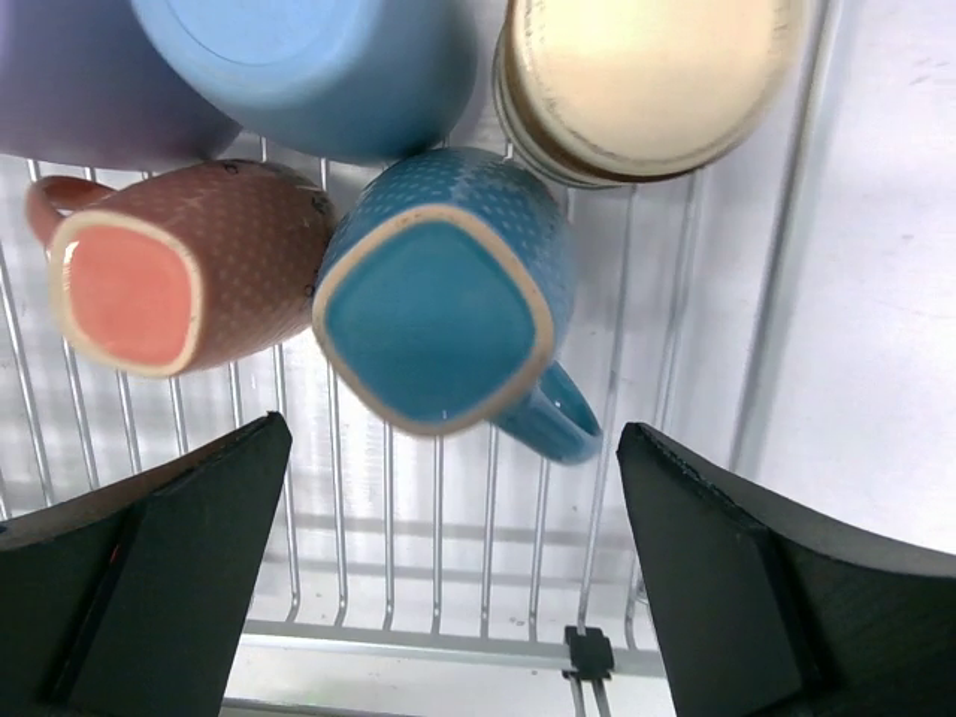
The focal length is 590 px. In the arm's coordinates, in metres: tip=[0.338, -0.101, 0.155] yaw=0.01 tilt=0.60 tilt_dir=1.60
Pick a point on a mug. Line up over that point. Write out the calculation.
Mug: at (184, 269)
Spot straight below the gripper: (452, 431)
Offset right in the picture ≈ -0.068 m
Offset up in the picture ≈ 0.040 m
Picture right, in the arm's axes = (cos(yaw), sin(yaw)) = (cos(0.01), sin(0.01)) = (1.000, 0.010)
Picture up, in the arm's axes = (-sin(yaw), cos(yaw)) = (-0.010, 1.000)
Move = offset right × picture right + offset up × picture up = -0.068 × (1.000, 0.010) + 0.040 × (-0.010, 1.000) = (-0.068, 0.039) m
Goal = tip + move = (0.338, -0.101) + (-0.068, 0.039) = (0.270, -0.062) m
Distance to move = √((-0.068)² + 0.039²) = 0.078 m
Lined up to begin with (within 0.02 m)? 0.078 ≥ 0.02, so no
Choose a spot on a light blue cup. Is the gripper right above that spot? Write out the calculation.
Light blue cup: at (442, 305)
Spot straight below the gripper: (452, 431)
Offset right in the picture ≈ -0.002 m
Offset up in the picture ≈ 0.034 m
Picture right, in the arm's axes = (cos(yaw), sin(yaw)) = (cos(0.01), sin(0.01)) = (1.000, 0.010)
Picture up, in the arm's axes = (-sin(yaw), cos(yaw)) = (-0.010, 1.000)
Move = offset right × picture right + offset up × picture up = -0.002 × (1.000, 0.010) + 0.034 × (-0.010, 1.000) = (-0.002, 0.034) m
Goal = tip + move = (0.338, -0.101) + (-0.002, 0.034) = (0.336, -0.067) m
Distance to move = √((-0.002)² + 0.034²) = 0.034 m
Lined up (within 0.02 m)? 0.034 ≥ 0.02, so no
